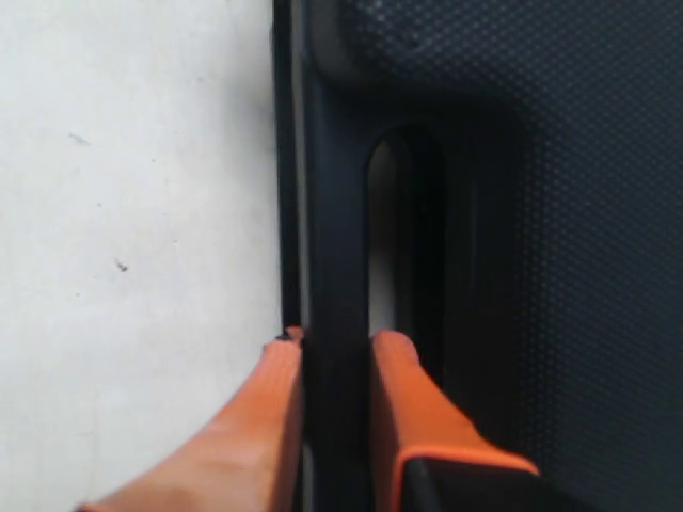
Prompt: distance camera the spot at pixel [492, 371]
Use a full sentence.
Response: The spot at pixel [492, 371] is at a depth of 4.7 in.

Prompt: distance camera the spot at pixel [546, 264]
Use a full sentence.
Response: The spot at pixel [546, 264] is at a depth of 4.4 in.

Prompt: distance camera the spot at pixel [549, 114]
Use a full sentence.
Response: The spot at pixel [549, 114] is at a depth of 4.2 in.

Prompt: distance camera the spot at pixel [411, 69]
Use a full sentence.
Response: The spot at pixel [411, 69] is at a depth of 3.8 in.

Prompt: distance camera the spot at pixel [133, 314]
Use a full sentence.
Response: The spot at pixel [133, 314] is at a depth of 6.0 in.

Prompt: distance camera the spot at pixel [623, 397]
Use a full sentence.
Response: The spot at pixel [623, 397] is at a depth of 4.7 in.

